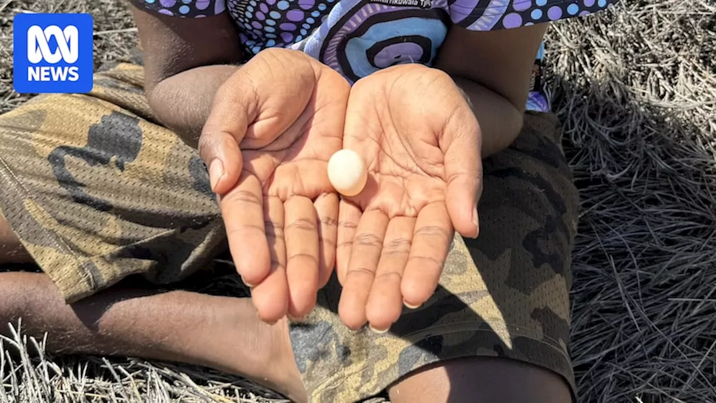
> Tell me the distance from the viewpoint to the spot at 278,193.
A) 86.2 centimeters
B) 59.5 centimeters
B)
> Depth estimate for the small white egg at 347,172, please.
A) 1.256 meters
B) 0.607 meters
B)
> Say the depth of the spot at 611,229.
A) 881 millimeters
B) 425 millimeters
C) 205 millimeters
A)
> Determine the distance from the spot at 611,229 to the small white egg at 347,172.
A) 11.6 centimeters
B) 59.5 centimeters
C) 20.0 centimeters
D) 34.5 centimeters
D)
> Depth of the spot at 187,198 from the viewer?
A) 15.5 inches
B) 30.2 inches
B)
